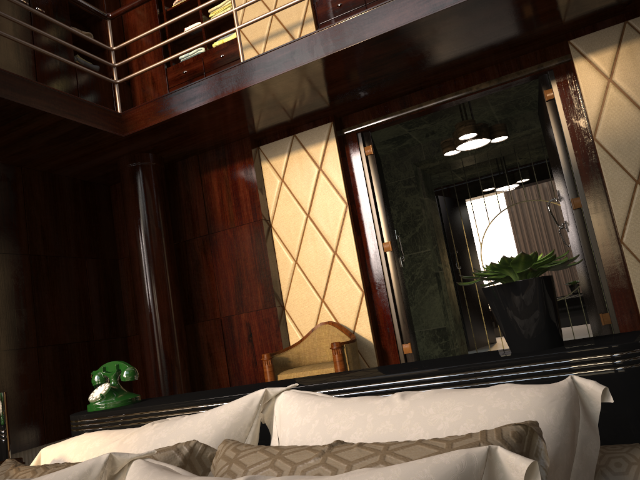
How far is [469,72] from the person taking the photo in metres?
3.50

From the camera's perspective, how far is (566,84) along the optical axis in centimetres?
327

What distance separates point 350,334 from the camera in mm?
3411

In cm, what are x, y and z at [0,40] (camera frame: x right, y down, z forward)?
(-209, -131, 362)

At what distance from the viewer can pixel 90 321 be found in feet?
13.1

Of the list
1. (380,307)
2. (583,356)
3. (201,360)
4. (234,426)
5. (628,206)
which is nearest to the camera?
(583,356)

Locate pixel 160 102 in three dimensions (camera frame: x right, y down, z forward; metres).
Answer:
(-0.99, -0.86, 3.45)

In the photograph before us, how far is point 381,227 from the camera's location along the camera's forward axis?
374 centimetres

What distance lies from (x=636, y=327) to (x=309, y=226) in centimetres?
203

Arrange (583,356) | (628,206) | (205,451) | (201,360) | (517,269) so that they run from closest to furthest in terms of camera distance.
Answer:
1. (205,451)
2. (583,356)
3. (517,269)
4. (628,206)
5. (201,360)

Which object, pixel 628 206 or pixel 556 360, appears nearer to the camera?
pixel 556 360

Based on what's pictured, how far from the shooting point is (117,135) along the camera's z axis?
3534 mm

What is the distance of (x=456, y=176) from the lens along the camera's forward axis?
5296 millimetres

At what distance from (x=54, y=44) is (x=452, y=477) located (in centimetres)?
437

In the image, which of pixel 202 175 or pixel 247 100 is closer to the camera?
pixel 247 100

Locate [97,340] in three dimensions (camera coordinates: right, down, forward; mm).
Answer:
(-1612, 733, 4022)

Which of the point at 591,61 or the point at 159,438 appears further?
the point at 591,61

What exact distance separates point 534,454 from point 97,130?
3.29m

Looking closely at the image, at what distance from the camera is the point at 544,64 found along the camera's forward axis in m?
3.31

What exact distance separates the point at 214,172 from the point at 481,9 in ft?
6.97

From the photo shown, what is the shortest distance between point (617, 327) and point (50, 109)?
3380mm

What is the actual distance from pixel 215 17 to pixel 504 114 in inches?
102

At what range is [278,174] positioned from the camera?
155 inches
